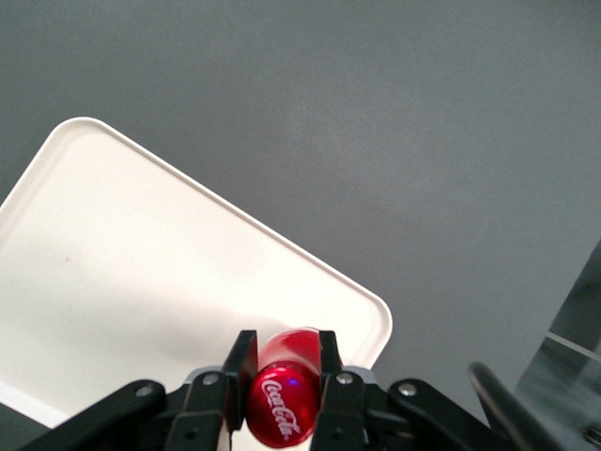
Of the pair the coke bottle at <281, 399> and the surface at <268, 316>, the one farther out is the surface at <268, 316>.
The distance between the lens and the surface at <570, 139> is 0.385 m.
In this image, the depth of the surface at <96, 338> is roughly 0.328 m.
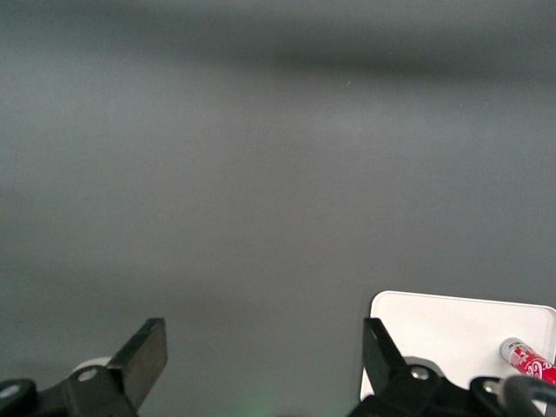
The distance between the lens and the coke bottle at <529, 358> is 0.602 m.
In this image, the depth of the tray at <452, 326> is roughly 0.663 m.
